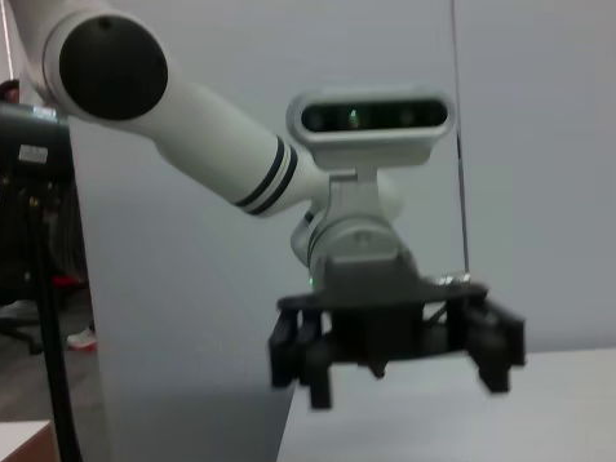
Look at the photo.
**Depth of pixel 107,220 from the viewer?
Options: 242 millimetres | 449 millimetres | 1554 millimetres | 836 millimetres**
836 millimetres

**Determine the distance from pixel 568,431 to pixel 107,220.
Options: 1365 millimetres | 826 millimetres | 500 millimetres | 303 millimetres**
500 millimetres

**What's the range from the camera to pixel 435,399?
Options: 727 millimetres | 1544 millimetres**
727 millimetres

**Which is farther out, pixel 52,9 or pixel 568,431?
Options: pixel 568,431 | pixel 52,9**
pixel 568,431

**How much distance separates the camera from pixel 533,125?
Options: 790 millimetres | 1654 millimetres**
790 millimetres

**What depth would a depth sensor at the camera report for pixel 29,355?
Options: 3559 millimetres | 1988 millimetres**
3559 millimetres

